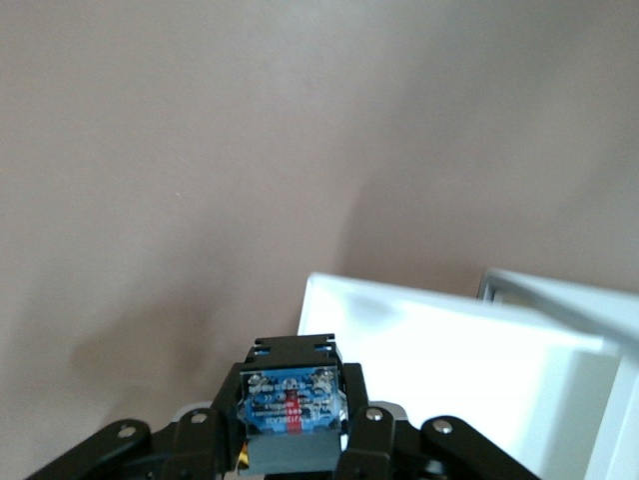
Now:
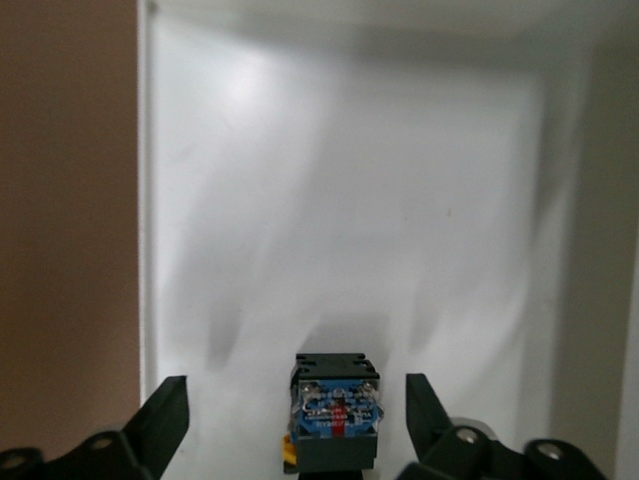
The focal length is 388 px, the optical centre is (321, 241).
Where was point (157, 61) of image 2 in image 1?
[310, 309]
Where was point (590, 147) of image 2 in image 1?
[578, 383]
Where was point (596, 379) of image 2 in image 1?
out of view
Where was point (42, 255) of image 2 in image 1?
[190, 364]
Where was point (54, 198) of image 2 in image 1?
[204, 328]
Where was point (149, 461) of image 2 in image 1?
on the gripper
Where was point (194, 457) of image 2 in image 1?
out of view
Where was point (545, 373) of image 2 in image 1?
out of view
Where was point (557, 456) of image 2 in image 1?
on the gripper
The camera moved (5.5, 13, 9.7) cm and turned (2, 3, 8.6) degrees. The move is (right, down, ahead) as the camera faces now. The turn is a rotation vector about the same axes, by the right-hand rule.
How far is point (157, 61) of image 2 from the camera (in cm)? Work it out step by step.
Match in image 1: (310, 309)
Lens distortion: small
With the camera's turn undone = (310, 309) rotated by (-2, -3, -8.6) degrees = (301, 326)
Disparity in y = 326 − 61 = 265 px
Pixels from centre = 326 − 241 = 85 px
Depth = (focal length × move down − pixels from centre × move ahead) / disparity = (388 × 13 − 85 × 9.7) / 265 = (5044 − 824.5) / 265 = 4219.5 / 265 = 15.9 cm
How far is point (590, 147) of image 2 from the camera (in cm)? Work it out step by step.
Match in image 1: (578, 383)
Lens distortion: small
With the camera's turn undone = (578, 383) rotated by (-2, -3, -8.6) degrees = (571, 356)
Disparity in y = 356 − 147 = 209 px
Pixels from centre = 356 − 241 = 115 px
Depth = (focal length × move down − pixels from centre × move ahead) / disparity = (388 × 13 − 115 × 9.7) / 209 = (5044 − 1115.5) / 209 = 3928.5 / 209 = 18.8 cm
